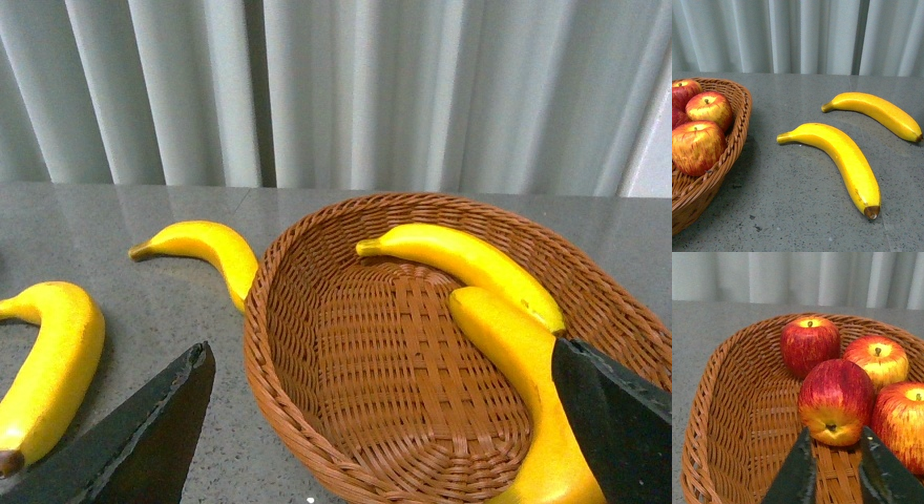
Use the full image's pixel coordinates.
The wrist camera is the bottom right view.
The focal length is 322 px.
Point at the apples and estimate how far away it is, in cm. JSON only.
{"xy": [836, 399], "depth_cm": 25.6}
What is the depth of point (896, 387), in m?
0.265
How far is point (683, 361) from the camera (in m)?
0.439
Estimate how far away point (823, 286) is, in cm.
64.3
